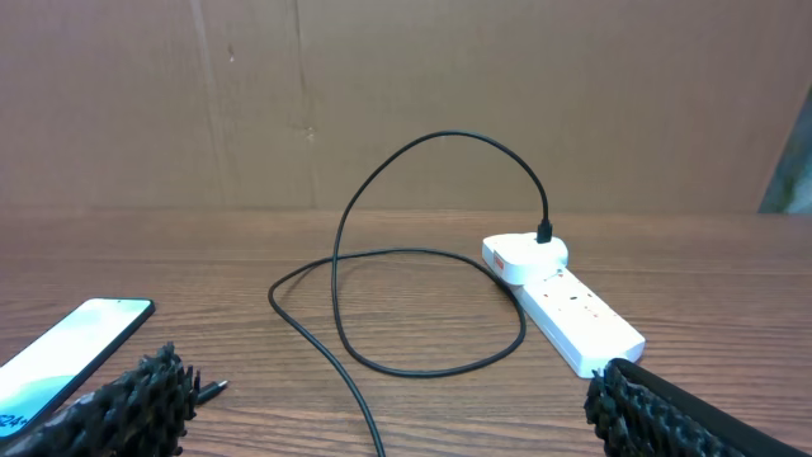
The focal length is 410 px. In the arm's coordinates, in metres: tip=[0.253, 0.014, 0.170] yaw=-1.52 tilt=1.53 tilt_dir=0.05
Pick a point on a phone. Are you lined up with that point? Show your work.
Phone: pixel (46, 372)
Going straight down, the gripper lands: below the picture
Gap right in the picture ≈ -0.295 m
Gap up in the picture ≈ 0.172 m
Picture right, in the arm's axes = (cos(yaw), sin(yaw)) = (cos(-1.52), sin(-1.52)) = (0.051, -0.999)
Picture up, in the arm's axes = (-sin(yaw), cos(yaw)) = (0.999, 0.051)
Move = gap right × picture right + gap up × picture up = -0.295 × (0.051, -0.999) + 0.172 × (0.999, 0.051) = (0.157, 0.303) m
New position = tip + move = (0.253, 0.014) + (0.157, 0.303) = (0.410, 0.317) m
Length of the move = √(0.157² + 0.303²) = 0.341 m
Lined up (within 0.02 m)? 0.341 ≥ 0.02, so no
